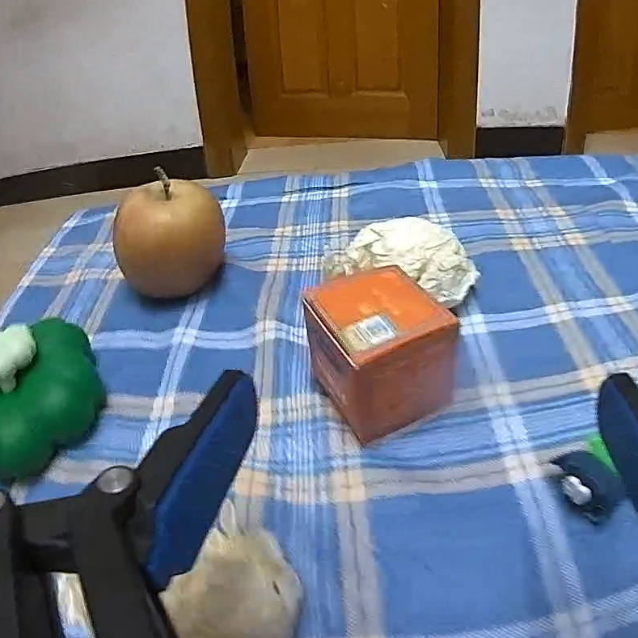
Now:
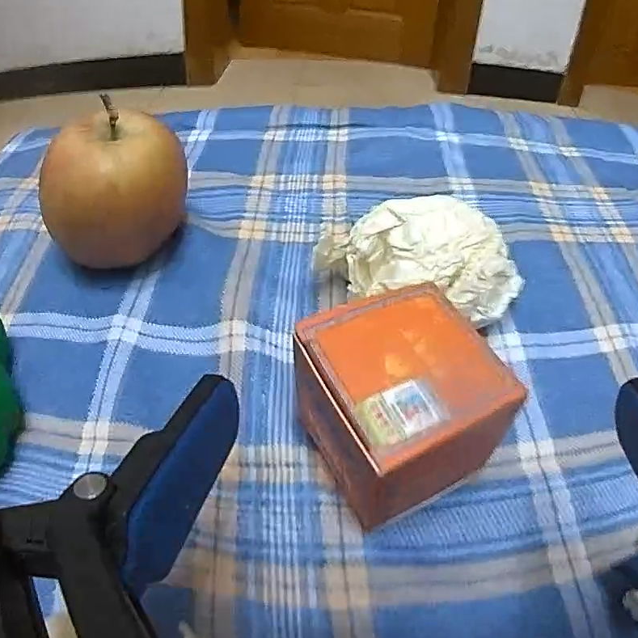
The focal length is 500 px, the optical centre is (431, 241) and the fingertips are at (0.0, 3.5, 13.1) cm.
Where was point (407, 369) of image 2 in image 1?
[374, 310]
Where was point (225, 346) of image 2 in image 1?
[260, 338]
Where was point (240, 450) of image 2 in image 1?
[272, 403]
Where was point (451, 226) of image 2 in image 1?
[417, 235]
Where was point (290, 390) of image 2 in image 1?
[308, 361]
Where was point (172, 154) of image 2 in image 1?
[213, 209]
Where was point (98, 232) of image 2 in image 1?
[159, 268]
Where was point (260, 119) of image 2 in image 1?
[278, 187]
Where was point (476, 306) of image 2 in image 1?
[440, 290]
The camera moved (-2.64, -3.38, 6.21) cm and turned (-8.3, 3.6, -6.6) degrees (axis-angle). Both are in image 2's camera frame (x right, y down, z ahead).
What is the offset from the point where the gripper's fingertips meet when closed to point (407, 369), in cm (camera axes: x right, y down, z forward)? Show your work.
In image 1: (374, 310)
Lens distortion: small
Without the rotation = (374, 310) rotated by (8.3, -3.6, 6.6) degrees = (339, 229)
Disparity in y = 229 - 369 = -140 px
Pixels from centre = 229 - 241 = -12 px
Depth = (focal length × move down - pixels from centre × move ahead) / disparity = (500 × (-3.38) - (-12) × 6.21) / (-140) = (-1690 - (-74.52)) / (-140) = -1615.48 / (-140) = 11.5 cm
Right of the camera = (x - centre x) × depth / focal length = (407 - 431) × 11.5 / 500 = -0.6 cm
Down from the camera = (y - centre y) × depth / focal length = (369 - 241) × 11.5 / 500 = 2.9 cm
From the fingertips = (right, down, depth) - fingertips = (-0.6, 2.9, 11.5) - (0.0, 3.5, 13.1) = (-0.6, -0.6, -1.6) cm
Between the fingers? yes
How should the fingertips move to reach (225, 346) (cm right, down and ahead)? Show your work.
In image 1: (260, 338)
Lens distortion: large, but it has little effect on this depth
Without the rotation = (260, 338) rotated by (8.3, -3.6, 6.6) degrees = (221, 244)
Disparity in y = 244 - 346 = -102 px
Pixels from centre = 244 - 241 = 3 px
Depth = (focal length × move down - pixels from centre × move ahead) / disparity = (500 × (-3.38) - 3 × 6.21) / (-102) = (-1690 - 18.63) / (-102) = -1708.63 / (-102) = 16.8 cm
Right of the camera ≈ -7.5 cm
Down from the camera ≈ 3.8 cm
From the fingertips = (right, down, depth) - fingertips = (-7.5, 3.8, 16.8) - (0.0, 3.5, 13.1) = (-7.5, 0.3, 3.7) cm
Between the fingers? no
